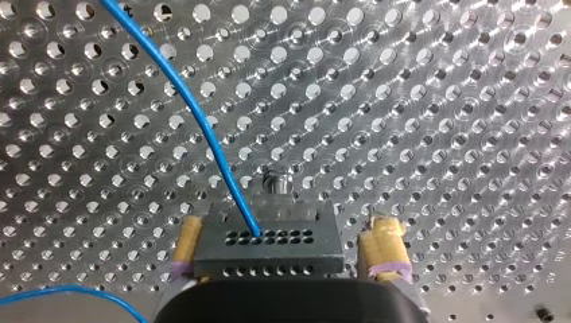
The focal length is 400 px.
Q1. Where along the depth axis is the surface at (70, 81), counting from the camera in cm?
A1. 22.8 centimeters

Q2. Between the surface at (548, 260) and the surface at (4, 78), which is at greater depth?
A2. the surface at (548, 260)

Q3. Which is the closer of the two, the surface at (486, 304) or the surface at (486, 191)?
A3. the surface at (486, 191)

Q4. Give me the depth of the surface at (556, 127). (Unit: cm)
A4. 24.5 centimeters

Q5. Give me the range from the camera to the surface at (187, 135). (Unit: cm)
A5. 24.4 centimeters

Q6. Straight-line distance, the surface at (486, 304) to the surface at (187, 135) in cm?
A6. 25.7 centimeters

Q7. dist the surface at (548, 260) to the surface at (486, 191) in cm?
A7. 8.3 centimeters

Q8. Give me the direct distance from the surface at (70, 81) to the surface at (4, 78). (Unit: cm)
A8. 3.6 centimeters

